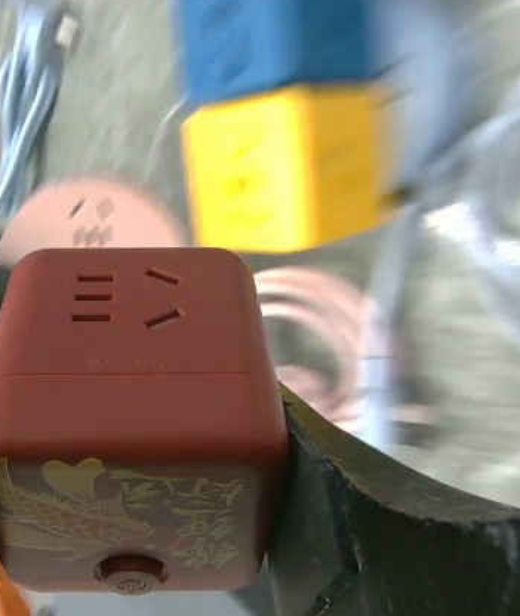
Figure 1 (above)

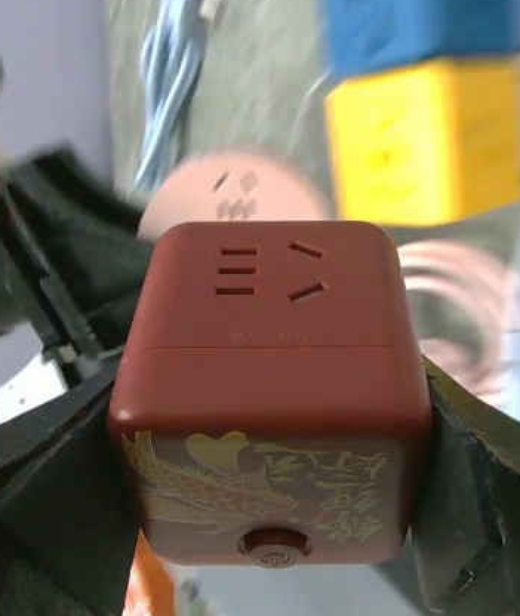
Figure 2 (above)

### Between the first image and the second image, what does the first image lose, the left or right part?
left

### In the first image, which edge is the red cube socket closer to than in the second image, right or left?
left

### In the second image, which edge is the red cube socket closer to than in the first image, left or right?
right

